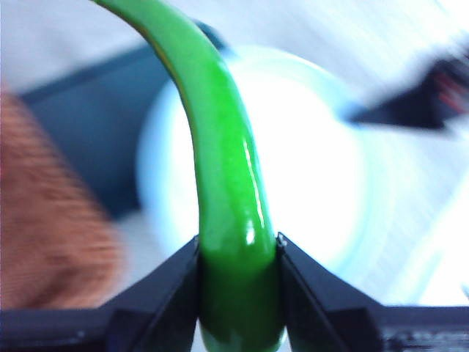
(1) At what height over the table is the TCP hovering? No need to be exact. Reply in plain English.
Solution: The tips are 213 mm up.
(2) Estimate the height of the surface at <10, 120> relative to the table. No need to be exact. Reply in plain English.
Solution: Its height is 58 mm.
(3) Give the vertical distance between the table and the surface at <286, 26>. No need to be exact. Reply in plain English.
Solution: Its height is 0 mm.
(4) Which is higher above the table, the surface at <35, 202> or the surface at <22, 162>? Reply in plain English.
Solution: It's the surface at <22, 162>.
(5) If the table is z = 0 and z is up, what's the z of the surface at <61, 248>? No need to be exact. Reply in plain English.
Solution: It's 16 mm up.
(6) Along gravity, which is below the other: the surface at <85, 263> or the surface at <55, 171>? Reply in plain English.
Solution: It's the surface at <85, 263>.
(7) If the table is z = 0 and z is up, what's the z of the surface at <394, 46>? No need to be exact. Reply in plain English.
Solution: It's 0 mm up.
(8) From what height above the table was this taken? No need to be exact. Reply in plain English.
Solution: It's 338 mm up.
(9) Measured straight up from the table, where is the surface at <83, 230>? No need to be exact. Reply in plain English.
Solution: It's 49 mm up.
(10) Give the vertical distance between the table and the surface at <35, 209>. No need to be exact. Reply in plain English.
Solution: Its height is 16 mm.
